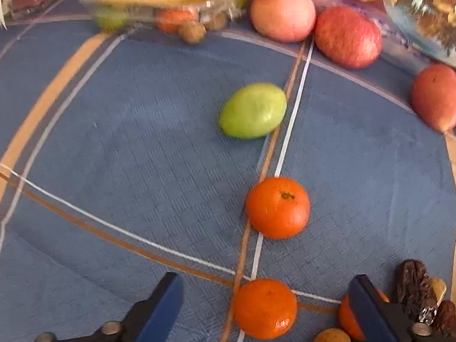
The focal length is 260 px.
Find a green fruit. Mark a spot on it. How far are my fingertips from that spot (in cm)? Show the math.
Where the fingertips would meet: pixel (262, 272), depth ≈ 13.1 cm
Green fruit: pixel (253, 110), depth ≈ 17.0 cm
Ahead = object depth - fingertip depth = 17.0 - 13.1 = 3.9 cm
Right of the fingertips ≈ -0.7 cm
Down from the fingertips ≈ -10.0 cm
Total distance = sqrt(ahead^2 + right^2 + down^2) = sqrt(3.9^2 + (-0.7)^2 + (-10.0)^2) = 10.8 cm
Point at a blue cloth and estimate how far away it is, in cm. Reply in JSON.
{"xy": [92, 162], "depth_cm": 16.0}
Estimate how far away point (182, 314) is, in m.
0.143
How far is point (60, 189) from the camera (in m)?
0.148
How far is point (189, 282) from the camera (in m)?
0.152
